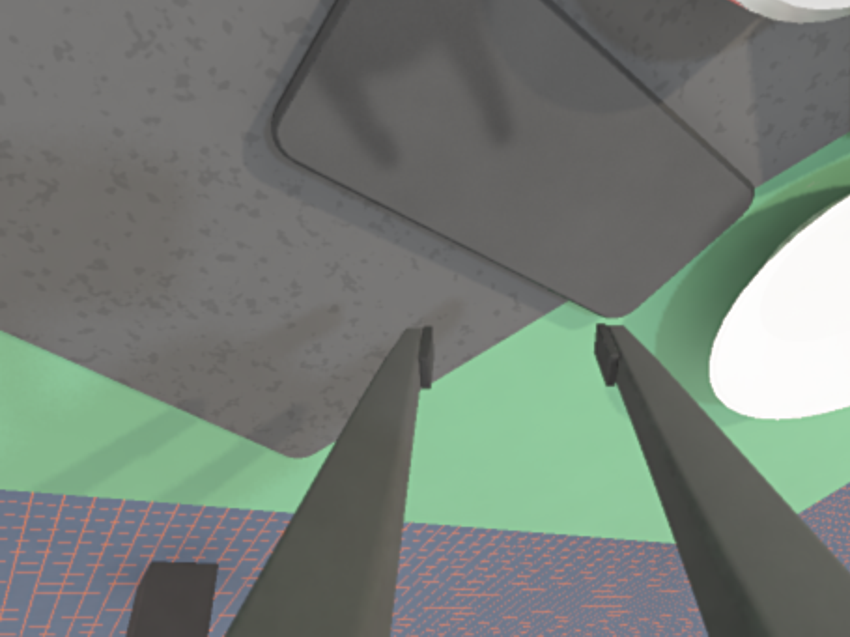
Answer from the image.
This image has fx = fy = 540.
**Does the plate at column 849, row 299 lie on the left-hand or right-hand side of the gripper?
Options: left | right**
right

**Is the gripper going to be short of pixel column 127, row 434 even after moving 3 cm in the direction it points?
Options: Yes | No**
Yes

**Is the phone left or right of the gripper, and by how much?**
0.2 cm left

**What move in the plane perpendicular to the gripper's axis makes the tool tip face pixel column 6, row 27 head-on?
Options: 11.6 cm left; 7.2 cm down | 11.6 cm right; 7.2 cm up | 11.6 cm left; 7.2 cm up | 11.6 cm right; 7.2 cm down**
11.6 cm left; 7.2 cm up

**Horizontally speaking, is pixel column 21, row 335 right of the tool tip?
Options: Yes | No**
No

